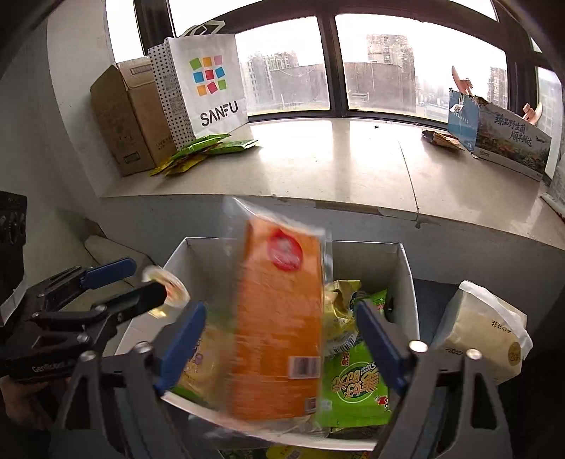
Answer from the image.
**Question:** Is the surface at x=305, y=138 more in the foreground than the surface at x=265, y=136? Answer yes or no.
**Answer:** yes

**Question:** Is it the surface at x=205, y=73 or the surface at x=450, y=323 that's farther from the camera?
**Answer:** the surface at x=205, y=73

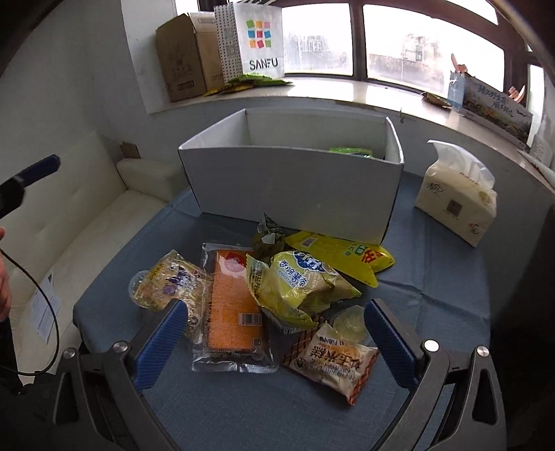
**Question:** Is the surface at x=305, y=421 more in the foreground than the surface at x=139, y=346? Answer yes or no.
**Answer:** no

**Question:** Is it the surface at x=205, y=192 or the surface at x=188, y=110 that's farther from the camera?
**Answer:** the surface at x=188, y=110

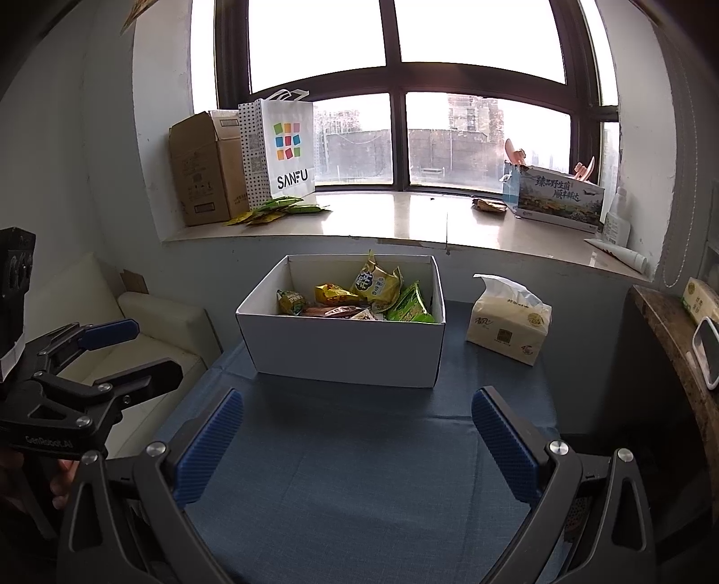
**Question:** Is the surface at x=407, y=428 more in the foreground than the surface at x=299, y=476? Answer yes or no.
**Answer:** no

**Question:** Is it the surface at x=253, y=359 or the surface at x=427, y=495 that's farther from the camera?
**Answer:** the surface at x=253, y=359

